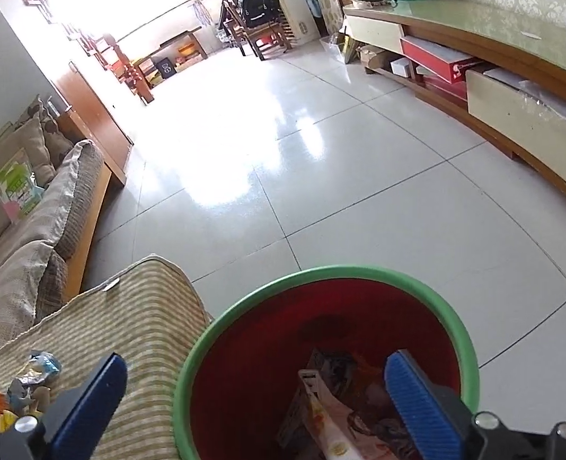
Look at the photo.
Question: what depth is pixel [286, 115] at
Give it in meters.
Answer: 1.593 m.

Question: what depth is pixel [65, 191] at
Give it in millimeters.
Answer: 1132 mm.

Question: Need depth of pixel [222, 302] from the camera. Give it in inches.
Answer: 35.1 in.

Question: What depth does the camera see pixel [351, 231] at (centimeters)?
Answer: 90.8 cm.

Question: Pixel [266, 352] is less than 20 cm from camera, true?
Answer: No.

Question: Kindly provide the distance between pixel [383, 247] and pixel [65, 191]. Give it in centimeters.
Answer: 121.9 cm.

